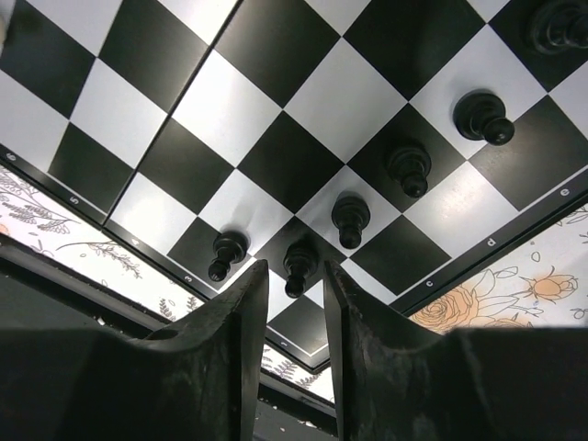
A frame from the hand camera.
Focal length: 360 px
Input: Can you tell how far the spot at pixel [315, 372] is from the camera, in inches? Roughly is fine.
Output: Around 8 in
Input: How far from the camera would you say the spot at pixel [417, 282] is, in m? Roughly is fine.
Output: Around 0.16 m
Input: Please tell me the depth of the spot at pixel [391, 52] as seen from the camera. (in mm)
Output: Around 118 mm
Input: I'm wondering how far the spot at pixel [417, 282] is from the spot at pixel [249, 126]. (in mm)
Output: Around 101 mm
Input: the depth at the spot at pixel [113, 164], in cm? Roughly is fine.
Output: Around 16 cm
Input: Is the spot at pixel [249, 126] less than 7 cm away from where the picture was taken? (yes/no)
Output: No
